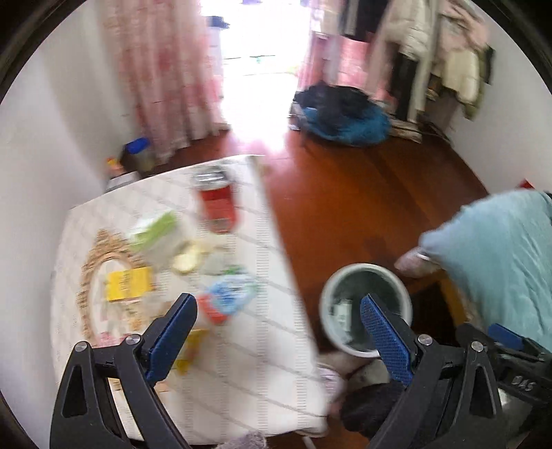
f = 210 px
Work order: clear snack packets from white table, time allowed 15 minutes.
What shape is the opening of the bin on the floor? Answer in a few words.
Round
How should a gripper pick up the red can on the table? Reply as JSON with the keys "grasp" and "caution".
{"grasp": "close the jaws around the sides of the can and lift it straight up", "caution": "squeeze gently and keep it upright in case it is open or full"}
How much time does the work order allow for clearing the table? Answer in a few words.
15 minutes
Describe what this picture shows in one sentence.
A gripper's dark jaws reach into a room with a cluttered white table holding a red can and colourful packets, a bin on a reddish wooden floor, and clothes hanging near a bright opening with pink curtains.
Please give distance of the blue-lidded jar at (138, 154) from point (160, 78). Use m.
0.46m.
